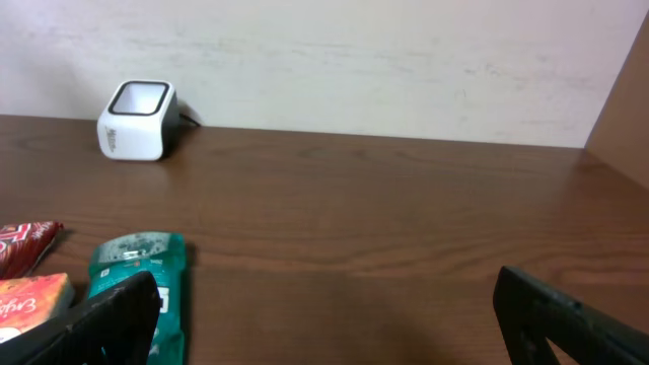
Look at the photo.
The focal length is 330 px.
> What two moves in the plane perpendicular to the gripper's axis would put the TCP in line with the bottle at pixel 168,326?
111 mm left / 123 mm down
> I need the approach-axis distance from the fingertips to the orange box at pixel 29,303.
103 mm
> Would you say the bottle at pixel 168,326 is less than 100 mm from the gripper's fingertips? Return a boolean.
False
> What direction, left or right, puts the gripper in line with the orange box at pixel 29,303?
Left
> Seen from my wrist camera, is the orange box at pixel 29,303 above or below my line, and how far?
106 mm down
